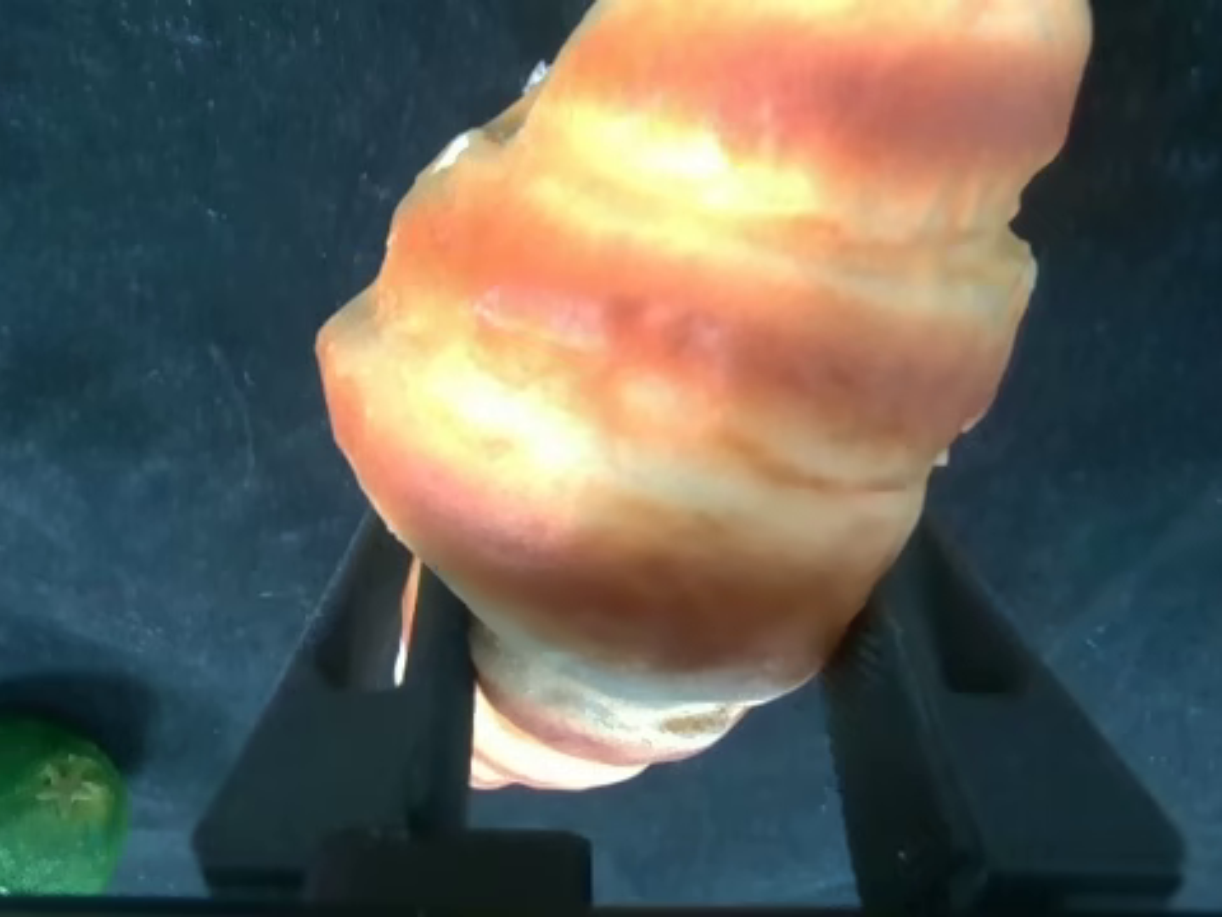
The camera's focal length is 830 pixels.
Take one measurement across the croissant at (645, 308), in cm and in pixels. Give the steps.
Physical span ≈ 5.8 cm
Edge pixels: (426, 171), (924, 484)
Span in the image = √((924 - 426)² + (484 - 171)²) = 588 px
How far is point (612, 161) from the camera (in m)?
0.069
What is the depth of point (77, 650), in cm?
17.1
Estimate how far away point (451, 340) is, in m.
0.076
